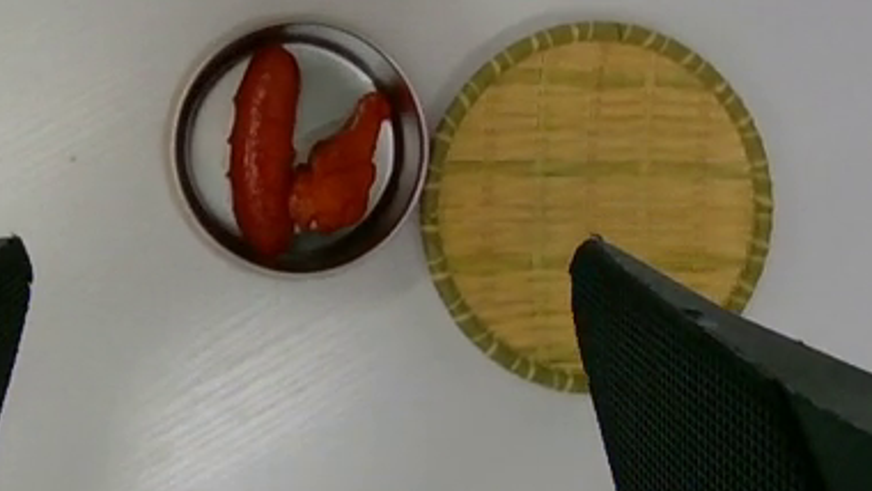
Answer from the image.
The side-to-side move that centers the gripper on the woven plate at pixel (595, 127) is 14 cm right.
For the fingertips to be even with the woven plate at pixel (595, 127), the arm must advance 21 cm.
